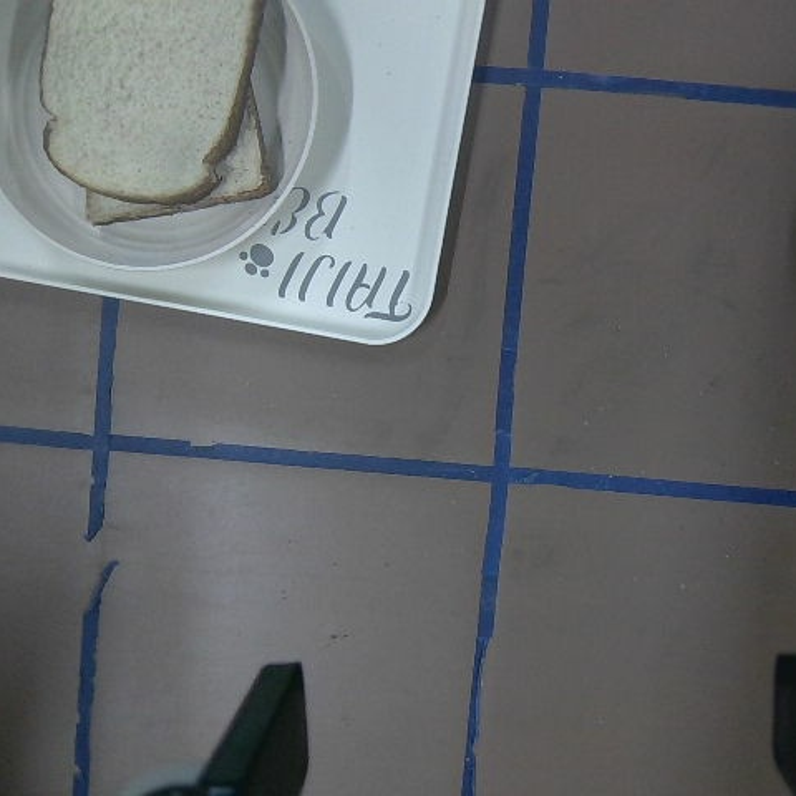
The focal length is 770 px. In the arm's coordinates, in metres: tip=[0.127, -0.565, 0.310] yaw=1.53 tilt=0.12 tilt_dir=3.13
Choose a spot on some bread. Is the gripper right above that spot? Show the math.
Bread: at (145, 78)
Spot straight below the gripper: (501, 498)
Offset right in the image ≈ -0.191 m
Offset up in the image ≈ 0.239 m
Image right, in the arm's axes = (cos(yaw), sin(yaw)) = (cos(1.53), sin(1.53)) = (0.041, 0.999)
Image up, in the arm's axes = (-sin(yaw), cos(yaw)) = (-0.999, 0.041)
Move = offset right * image right + offset up * image up = -0.191 * (0.041, 0.999) + 0.239 * (-0.999, 0.041) = (-0.247, -0.181) m
Target = tip + move = (0.127, -0.565) + (-0.247, -0.181) = (-0.120, -0.746) m
Length of the move = sqrt((-0.247)^2 + (-0.181)^2) = 0.306 m
Lined up (within 0.02 m)? 0.306 >= 0.02, so no
